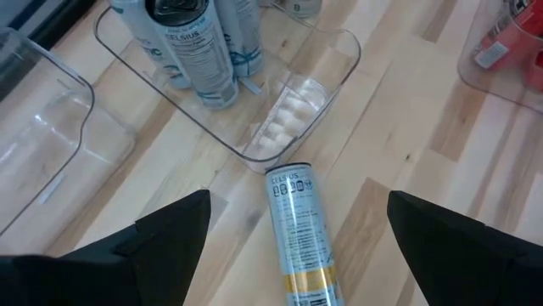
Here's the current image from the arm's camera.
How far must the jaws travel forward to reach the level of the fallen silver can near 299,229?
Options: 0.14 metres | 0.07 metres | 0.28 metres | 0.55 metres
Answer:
0.14 metres
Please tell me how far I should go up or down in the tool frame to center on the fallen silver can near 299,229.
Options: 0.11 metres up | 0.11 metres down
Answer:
0.11 metres down
